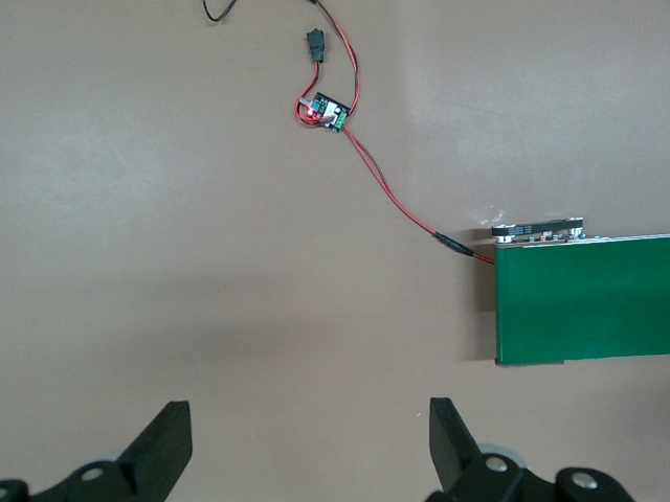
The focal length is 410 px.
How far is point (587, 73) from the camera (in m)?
0.519
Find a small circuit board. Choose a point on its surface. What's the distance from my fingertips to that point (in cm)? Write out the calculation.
Where the fingertips would meet: pixel (312, 408), depth ≈ 16.4 cm
Small circuit board: pixel (325, 107), depth ≈ 52.8 cm
Forward = object depth - fingertip depth = 52.8 - 16.4 = 36.4 cm
Right of the fingertips ≈ -0.7 cm
Down from the fingertips ≈ -25.6 cm
Distance = √(forward² + right² + down²) = √(36.4² + (-0.7)² + (-25.6)²) = 44.5 cm
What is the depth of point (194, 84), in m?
0.538
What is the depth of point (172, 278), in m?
0.579
